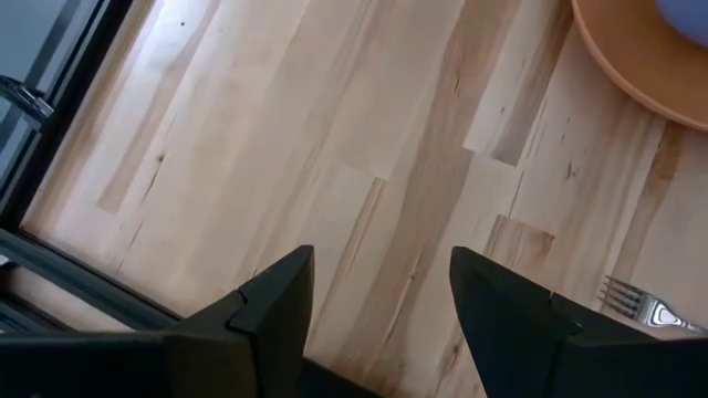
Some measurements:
Straight-line range from the fingertips to the fork seen at x=635, y=303: 25 centimetres.
